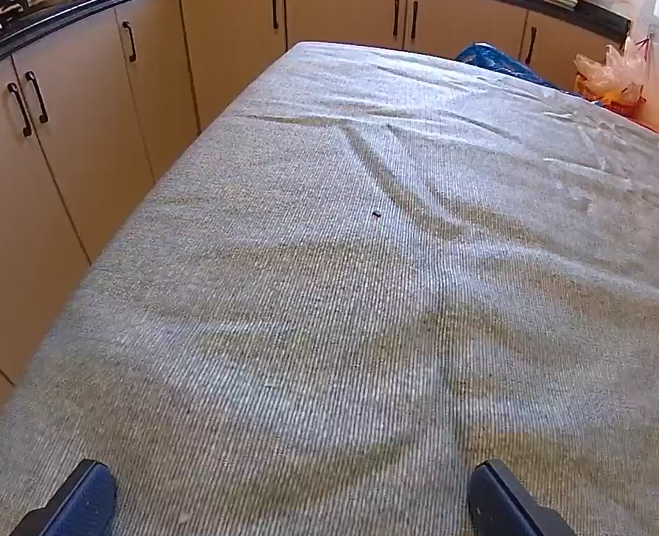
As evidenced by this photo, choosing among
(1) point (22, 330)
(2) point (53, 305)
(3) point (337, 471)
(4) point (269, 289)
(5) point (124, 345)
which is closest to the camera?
(3) point (337, 471)

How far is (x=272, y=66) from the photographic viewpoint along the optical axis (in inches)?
13.31

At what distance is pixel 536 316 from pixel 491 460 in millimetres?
73

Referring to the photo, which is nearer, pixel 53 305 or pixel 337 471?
pixel 337 471

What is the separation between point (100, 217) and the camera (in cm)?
102.4

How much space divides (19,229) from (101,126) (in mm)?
371

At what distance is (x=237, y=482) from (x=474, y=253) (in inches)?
5.12

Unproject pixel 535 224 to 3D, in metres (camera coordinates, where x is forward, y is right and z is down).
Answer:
(0.198, 0.105, -0.026)

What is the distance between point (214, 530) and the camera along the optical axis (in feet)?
0.28

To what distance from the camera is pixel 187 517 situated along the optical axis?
0.09 meters

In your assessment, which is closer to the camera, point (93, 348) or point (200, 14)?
point (93, 348)

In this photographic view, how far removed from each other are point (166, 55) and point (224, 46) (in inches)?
7.82

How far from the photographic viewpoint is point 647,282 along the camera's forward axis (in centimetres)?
17.9

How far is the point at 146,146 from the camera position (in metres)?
1.20

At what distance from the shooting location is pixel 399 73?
0.35 meters

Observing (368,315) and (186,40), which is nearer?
(368,315)

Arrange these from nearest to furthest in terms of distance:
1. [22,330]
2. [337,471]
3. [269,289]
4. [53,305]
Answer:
[337,471]
[269,289]
[22,330]
[53,305]

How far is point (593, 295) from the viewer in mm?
164

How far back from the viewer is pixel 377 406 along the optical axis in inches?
4.62

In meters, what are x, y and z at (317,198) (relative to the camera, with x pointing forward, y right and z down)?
(0.190, -0.005, -0.032)

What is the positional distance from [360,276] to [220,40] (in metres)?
1.40

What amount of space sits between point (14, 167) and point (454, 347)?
0.90m

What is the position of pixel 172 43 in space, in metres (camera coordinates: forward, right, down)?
(1.191, -0.489, -0.770)
